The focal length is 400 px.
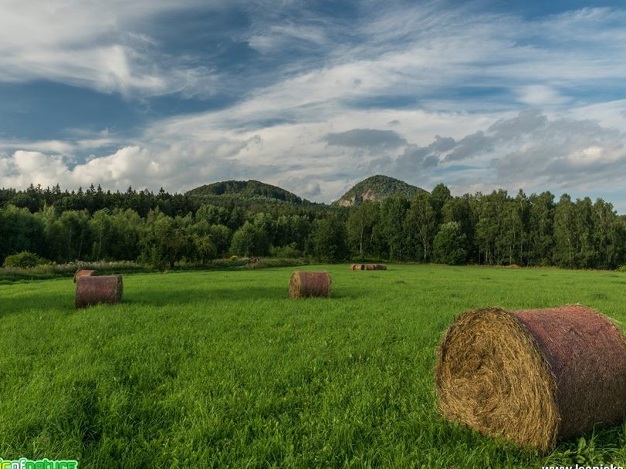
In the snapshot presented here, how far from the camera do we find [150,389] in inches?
270

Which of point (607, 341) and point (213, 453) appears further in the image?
point (607, 341)

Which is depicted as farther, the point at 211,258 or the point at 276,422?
the point at 211,258

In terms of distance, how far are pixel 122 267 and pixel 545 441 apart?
177 ft

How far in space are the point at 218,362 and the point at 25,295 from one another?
17384 mm

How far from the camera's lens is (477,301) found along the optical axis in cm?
1886

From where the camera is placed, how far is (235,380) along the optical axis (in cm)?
710

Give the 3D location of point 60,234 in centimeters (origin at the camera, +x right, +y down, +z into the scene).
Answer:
(-4690, 12, 7401)

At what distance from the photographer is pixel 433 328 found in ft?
38.8

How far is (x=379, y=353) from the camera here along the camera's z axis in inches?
351

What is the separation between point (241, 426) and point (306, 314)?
28.8ft

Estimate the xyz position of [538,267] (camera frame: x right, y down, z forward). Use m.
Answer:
(44.26, 6.50, 79.25)

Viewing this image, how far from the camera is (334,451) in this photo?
192 inches

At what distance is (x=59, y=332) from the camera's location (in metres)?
11.1

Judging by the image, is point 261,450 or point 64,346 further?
point 64,346

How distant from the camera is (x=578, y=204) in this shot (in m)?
79.6

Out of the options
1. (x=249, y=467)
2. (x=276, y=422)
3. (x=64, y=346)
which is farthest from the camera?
(x=64, y=346)

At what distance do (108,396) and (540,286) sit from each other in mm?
29338

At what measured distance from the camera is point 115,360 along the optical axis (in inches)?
325

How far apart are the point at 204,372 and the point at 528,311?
568 cm

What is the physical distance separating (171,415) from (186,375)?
1.55 metres

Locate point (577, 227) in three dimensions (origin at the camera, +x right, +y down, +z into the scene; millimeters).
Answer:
(50799, -1208, 77469)

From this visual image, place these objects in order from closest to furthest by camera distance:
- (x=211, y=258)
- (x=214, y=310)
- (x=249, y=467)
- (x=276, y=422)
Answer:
(x=249, y=467) < (x=276, y=422) < (x=214, y=310) < (x=211, y=258)
